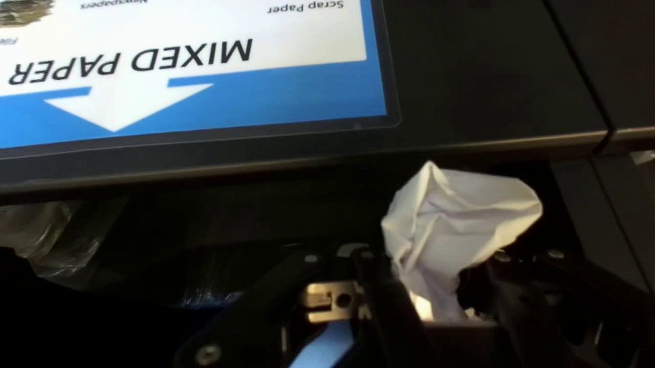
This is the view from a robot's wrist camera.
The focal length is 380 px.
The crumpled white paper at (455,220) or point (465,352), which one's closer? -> Point (465,352).
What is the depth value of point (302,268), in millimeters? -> 117 mm.
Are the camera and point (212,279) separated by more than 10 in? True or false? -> True.
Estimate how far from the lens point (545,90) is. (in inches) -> 7.1 in.
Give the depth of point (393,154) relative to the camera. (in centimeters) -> 17.6 cm.
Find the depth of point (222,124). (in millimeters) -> 190 mm.
